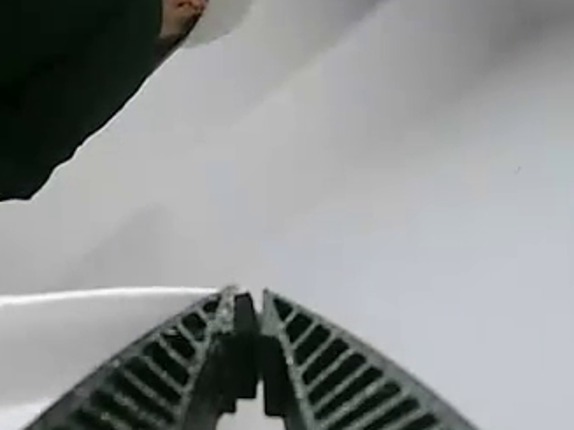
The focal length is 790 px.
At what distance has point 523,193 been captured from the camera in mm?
983

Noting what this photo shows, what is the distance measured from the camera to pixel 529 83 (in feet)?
4.285

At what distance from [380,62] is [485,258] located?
710 millimetres

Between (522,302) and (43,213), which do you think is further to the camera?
(43,213)

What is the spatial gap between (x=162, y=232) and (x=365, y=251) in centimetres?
47.0

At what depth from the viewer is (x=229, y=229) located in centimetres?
148.0

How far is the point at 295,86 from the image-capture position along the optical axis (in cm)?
149.8

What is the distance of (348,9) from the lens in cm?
164.3

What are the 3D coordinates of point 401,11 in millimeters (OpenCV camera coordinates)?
(223, -398, 1529)

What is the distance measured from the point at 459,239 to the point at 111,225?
791mm

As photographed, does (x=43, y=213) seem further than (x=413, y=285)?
Yes

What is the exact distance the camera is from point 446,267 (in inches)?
37.34

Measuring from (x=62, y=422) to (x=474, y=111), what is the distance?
131.6cm

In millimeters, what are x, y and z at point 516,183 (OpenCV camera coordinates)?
(297, -41, 1019)

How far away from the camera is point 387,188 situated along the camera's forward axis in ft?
4.255

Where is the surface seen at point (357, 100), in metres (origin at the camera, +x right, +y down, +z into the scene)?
(0.136, -0.220, 1.522)

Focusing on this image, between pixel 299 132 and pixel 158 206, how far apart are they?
29.6cm

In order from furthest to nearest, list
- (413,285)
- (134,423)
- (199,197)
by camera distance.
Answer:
(199,197) → (413,285) → (134,423)

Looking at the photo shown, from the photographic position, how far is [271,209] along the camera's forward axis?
149.4 centimetres

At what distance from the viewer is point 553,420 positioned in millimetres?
638

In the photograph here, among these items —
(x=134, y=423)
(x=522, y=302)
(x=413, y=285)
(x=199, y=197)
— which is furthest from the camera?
(x=199, y=197)

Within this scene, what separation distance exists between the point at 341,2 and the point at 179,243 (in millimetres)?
608
